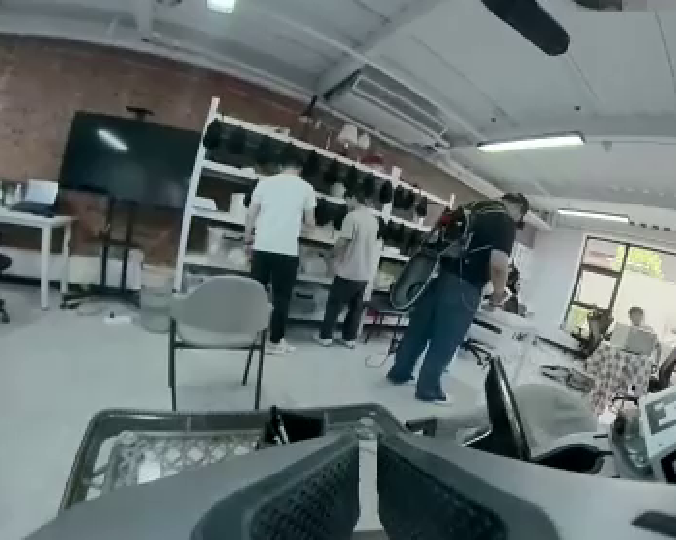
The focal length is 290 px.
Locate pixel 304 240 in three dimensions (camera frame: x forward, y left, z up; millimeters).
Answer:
(3157, 367, 326)

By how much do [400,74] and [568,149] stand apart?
2.29 metres

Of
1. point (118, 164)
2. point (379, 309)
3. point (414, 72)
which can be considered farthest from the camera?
point (379, 309)

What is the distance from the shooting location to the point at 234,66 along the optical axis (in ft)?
9.40

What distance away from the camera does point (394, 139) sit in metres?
3.86

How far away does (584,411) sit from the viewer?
1.893 feet

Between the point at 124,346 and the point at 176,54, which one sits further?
the point at 176,54

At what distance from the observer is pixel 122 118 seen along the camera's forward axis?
2244 mm

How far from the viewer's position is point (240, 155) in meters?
2.58

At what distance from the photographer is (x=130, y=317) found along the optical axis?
2.43 m

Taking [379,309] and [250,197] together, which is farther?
[379,309]

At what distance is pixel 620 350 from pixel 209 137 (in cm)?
450.1

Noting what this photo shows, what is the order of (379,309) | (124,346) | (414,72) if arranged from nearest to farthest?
1. (124,346)
2. (414,72)
3. (379,309)

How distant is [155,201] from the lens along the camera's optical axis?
2546 millimetres

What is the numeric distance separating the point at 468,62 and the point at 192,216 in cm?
300.7

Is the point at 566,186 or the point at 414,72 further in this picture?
the point at 566,186

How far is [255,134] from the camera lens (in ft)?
8.42

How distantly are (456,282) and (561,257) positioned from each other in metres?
4.50

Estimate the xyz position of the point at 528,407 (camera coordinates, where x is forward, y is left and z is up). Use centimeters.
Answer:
(66.3, -53.4, -38.9)

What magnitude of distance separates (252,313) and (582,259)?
6.01 m

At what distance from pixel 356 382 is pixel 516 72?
311.3 centimetres

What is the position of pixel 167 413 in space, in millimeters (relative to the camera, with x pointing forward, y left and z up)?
(489, 338, -271)

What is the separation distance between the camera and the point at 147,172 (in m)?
2.45
